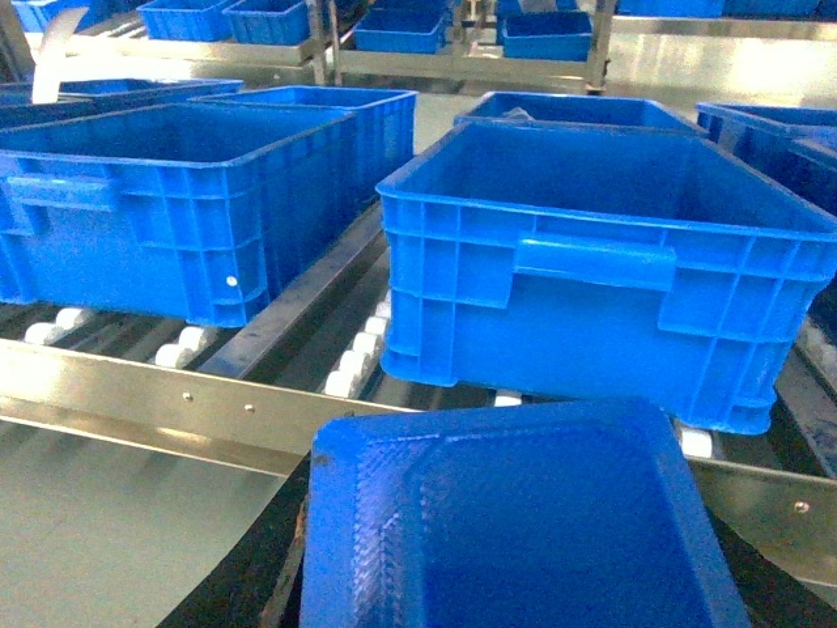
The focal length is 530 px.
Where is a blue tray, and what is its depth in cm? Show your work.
Position in the image: (606, 264)
Edge pixels: (385, 232), (810, 300)
Apparent size = sqrt((810 - 385)**2 + (300 - 232)**2) = 430 px
Physical size ~ 29.5 cm
Depth = focal length * physical size / apparent size = 530 * 29.5 / 430 = 36.4 cm
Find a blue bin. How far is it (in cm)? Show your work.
Position in the image: (551, 513)
Edge pixels: (309, 514), (705, 514)
Apparent size = 705 - 309 = 396 px
Physical size ~ 4.8 cm
Depth = focal length * physical size / apparent size = 530 * 4.8 / 396 = 6.4 cm
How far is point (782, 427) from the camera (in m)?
0.42
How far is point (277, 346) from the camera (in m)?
0.49
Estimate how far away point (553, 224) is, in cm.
35.3
